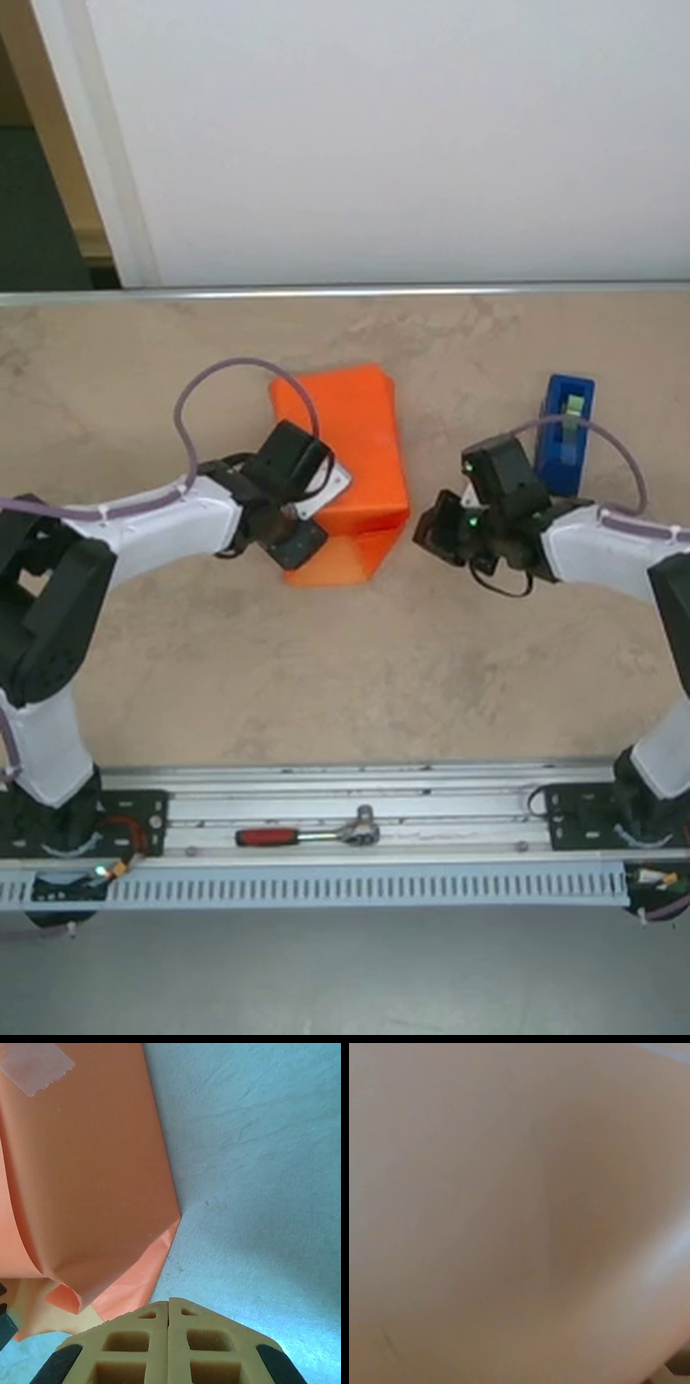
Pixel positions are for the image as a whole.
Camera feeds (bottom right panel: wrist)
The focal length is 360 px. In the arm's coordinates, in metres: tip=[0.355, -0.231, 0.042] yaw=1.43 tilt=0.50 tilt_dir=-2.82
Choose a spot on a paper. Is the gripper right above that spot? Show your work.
Paper: at (501, 1197)
Where the gripper would land: (500, 1326)
Error right in the image ≈ 0.011 m
Error up in the image ≈ 0.035 m
Image right, in the arm's axes = (cos(yaw), sin(yaw)) = (cos(1.43), sin(1.43)) = (0.140, 0.990)
Image up, in the arm's axes = (-sin(yaw), cos(yaw)) = (-0.990, 0.140)
Move = error right × image right + error up × image up = 0.011 × (0.140, 0.990) + 0.035 × (-0.990, 0.140) = (-0.033, 0.016) m
New position = tip + move = (0.355, -0.231) + (-0.033, 0.016) = (0.322, -0.215) m
Distance to move = √((-0.033)² + 0.016²) = 0.037 m
Lined up (within 0.02 m)? 0.037 ≥ 0.02, so no
